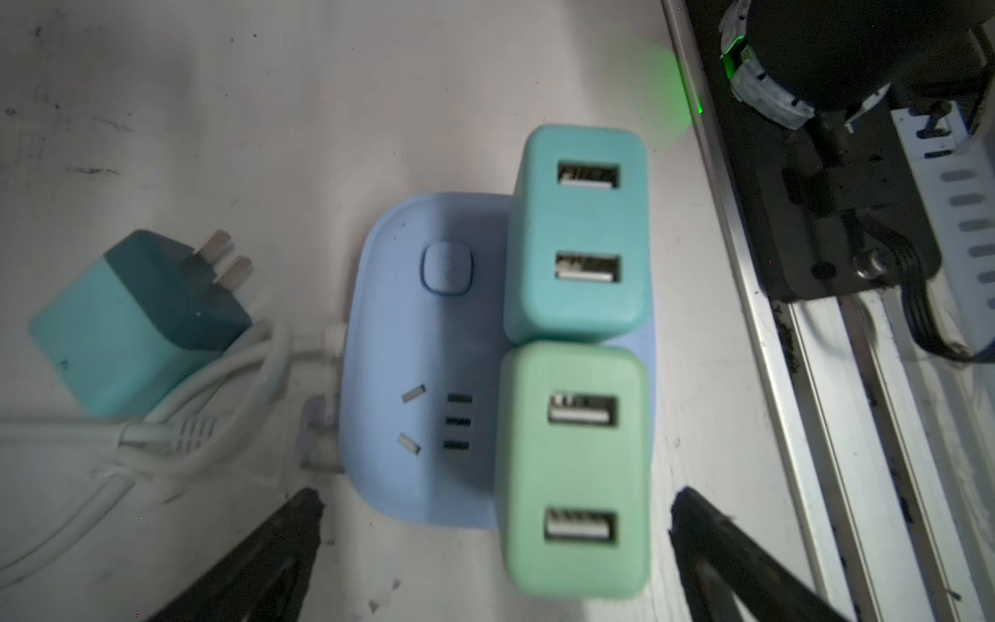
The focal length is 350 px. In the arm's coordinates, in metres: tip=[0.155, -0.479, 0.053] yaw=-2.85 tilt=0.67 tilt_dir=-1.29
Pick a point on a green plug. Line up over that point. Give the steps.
Green plug: at (576, 473)
Going straight down, the gripper lands at: (492, 505)
Error right in the picture: about 0.014 m
Error up in the picture: about 0.016 m
Picture right, in the arm's axes = (cos(yaw), sin(yaw)) = (cos(-2.85), sin(-2.85)) = (-0.958, -0.287)
Picture up, in the arm's axes = (-sin(yaw), cos(yaw)) = (0.287, -0.958)
Move = error right * picture right + error up * picture up = 0.014 * (-0.958, -0.287) + 0.016 * (0.287, -0.958) = (-0.009, -0.019) m
Goal = tip + move = (0.155, -0.479) + (-0.009, -0.019) = (0.146, -0.498) m
Distance to move = sqrt((-0.009)^2 + (-0.019)^2) = 0.021 m
Lined up before the move (within 0.02 m)? 0.021 >= 0.02, so no
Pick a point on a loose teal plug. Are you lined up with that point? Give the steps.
Loose teal plug: at (135, 328)
Going straight down, the gripper lands at: (492, 505)
Error right in the picture: about -0.114 m
Error up in the picture: about 0.046 m
Picture right, in the arm's axes = (cos(yaw), sin(yaw)) = (cos(-2.85), sin(-2.85)) = (-0.958, -0.287)
Picture up, in the arm's axes = (-sin(yaw), cos(yaw)) = (0.287, -0.958)
Move = error right * picture right + error up * picture up = -0.114 * (-0.958, -0.287) + 0.046 * (0.287, -0.958) = (0.122, -0.011) m
Goal = tip + move = (0.155, -0.479) + (0.122, -0.011) = (0.277, -0.490) m
Distance to move = sqrt(0.122^2 + (-0.011)^2) = 0.122 m
Lined up (within 0.02 m)? 0.122 >= 0.02, so no
